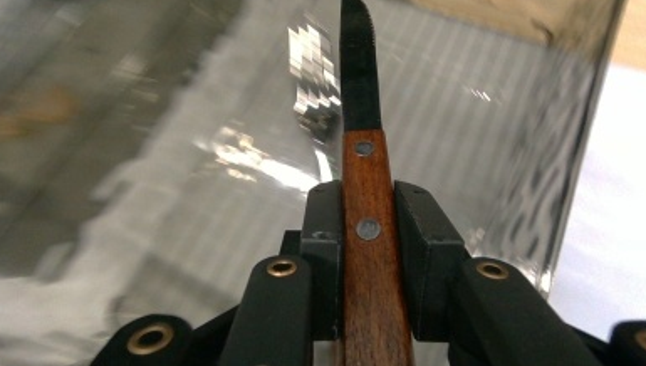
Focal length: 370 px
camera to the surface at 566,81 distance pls Its depth is about 152 mm.
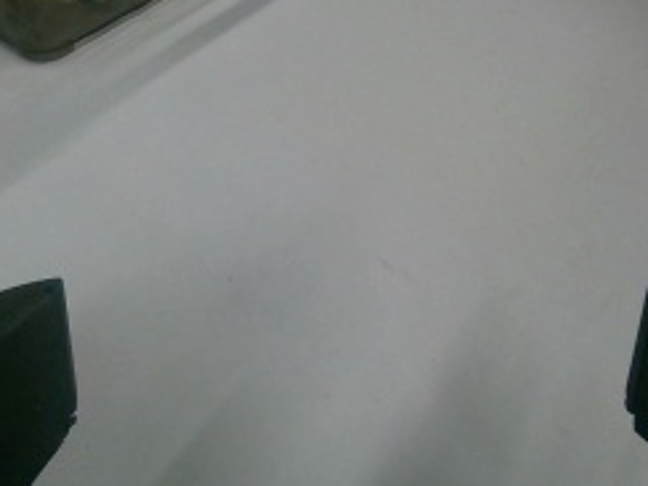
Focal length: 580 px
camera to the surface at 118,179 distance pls Its depth is about 166 mm.
